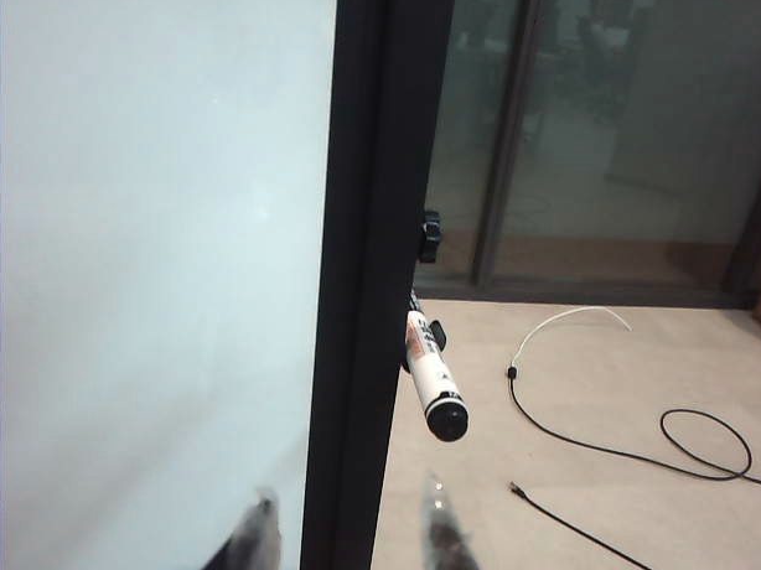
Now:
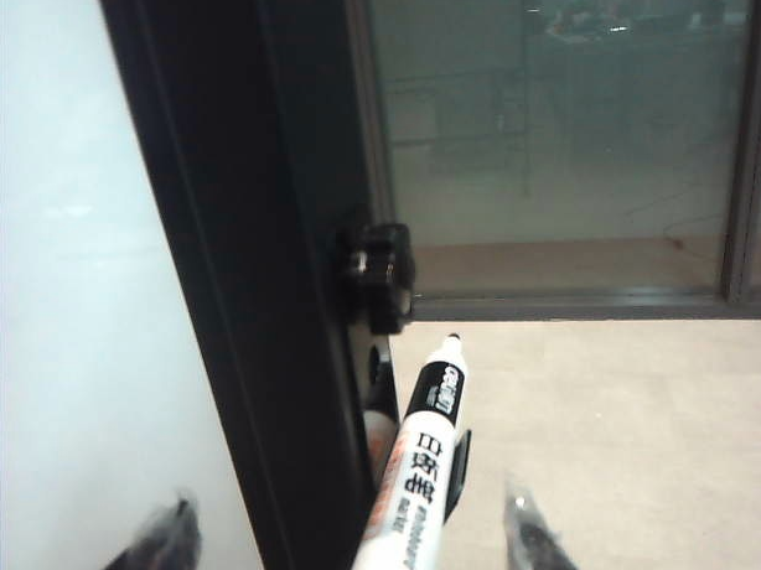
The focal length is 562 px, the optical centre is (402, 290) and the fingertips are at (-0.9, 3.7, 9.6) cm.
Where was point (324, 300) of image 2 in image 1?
[419, 244]
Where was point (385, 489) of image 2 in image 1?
[413, 340]
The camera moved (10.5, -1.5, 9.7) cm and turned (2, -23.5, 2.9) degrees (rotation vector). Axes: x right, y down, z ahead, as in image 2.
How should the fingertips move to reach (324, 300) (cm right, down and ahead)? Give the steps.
In image 1: (419, 244)
Lens distortion: small
Without the rotation = (419, 244) rotated by (-2, 23.5, -2.9) degrees = (664, 253)
Disparity in x = 664 - 324 = 340 px
Pixels from centre = 664 - 402 = 262 px
Depth = (focal length · move right - pixels from centre · move ahead) / disparity = (562 · 10.5 - 262 · 9.7) / 340 = (5901 - 2541.4) / 340 = 3359.6 / 340 = 9.9 cm
Right of the camera = (x - centre x) · depth / focal length = (324 - 402) · 9.9 / 562 = -1.4 cm
Down from the camera = (y - centre y) · depth / focal length = (300 - 290) · 9.9 / 562 = 0.2 cm
Offset = (right, down, depth) - fingertips = (-1.4, 0.2, 9.9) - (-0.9, 3.7, 9.6) = (-0.5, -3.5, 0.3) cm
Would closing now pinch that exact spot? no
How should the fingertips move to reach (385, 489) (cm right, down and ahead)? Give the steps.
In image 1: (413, 340)
Lens distortion: small
Without the rotation = (413, 340) rotated by (-2, 23.5, -2.9) degrees = (664, 359)
Disparity in x = 664 - 385 = 279 px
Pixels from centre = 664 - 402 = 262 px
Depth = (focal length · move right - pixels from centre · move ahead) / disparity = (562 · 10.5 - 262 · 9.7) / 279 = (5901 - 2541.4) / 279 = 3359.6 / 279 = 12.0 cm
Right of the camera = (x - centre x) · depth / focal length = (385 - 402) · 12.0 / 562 = -0.4 cm
Down from the camera = (y - centre y) · depth / focal length = (489 - 290) · 12.0 / 562 = 4.2 cm
Offset = (right, down, depth) - fingertips = (-0.4, 4.2, 12.0) - (-0.9, 3.7, 9.6) = (0.5, 0.5, 2.4) cm
Would closing now pinch that exact spot? no
